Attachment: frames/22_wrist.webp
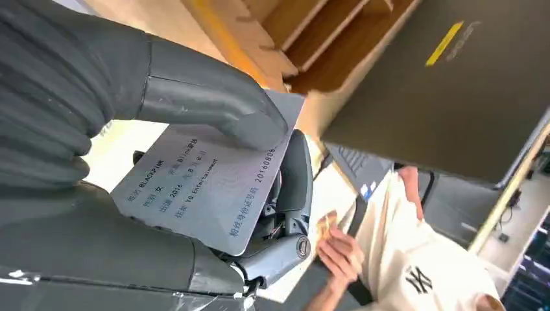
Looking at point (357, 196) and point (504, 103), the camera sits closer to point (504, 103).
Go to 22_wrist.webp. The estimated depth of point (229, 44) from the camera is 261 mm.
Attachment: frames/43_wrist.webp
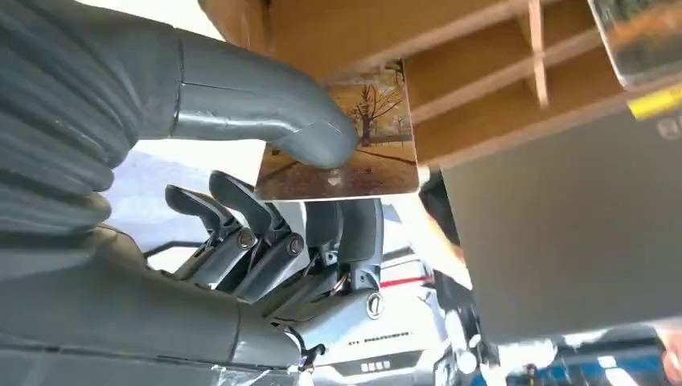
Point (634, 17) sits 125 mm from the camera.
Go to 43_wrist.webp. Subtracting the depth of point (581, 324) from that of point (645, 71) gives -89 mm.
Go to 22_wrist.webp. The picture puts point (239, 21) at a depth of 212 mm.
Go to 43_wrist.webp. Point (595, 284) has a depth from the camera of 218 mm.
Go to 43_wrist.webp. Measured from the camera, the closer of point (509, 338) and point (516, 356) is point (509, 338).
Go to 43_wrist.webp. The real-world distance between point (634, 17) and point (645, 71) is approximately 20 mm.
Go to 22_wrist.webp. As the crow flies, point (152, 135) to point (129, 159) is 32 mm.
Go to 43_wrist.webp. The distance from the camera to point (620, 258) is 217 mm.
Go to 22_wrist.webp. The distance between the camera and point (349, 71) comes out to 250 mm.
